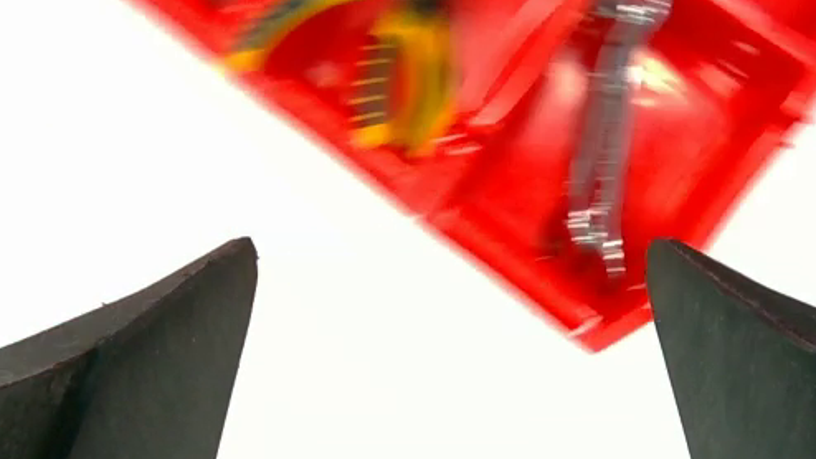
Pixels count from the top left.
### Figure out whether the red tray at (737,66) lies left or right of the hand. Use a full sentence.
The lateral correction needed for the red tray at (737,66) is to the right.

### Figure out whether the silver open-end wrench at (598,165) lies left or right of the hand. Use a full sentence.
The lateral correction needed for the silver open-end wrench at (598,165) is to the right.

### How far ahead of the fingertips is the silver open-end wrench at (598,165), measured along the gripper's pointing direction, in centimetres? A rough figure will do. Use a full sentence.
Measured along the approach axis, the fingertips are short of the silver open-end wrench at (598,165) by 15 cm.

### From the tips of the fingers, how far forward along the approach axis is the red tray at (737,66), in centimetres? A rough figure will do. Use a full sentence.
Ignoring sideways offset, the red tray at (737,66) is ahead of the fingertips along the gripper's axis by 17 cm.

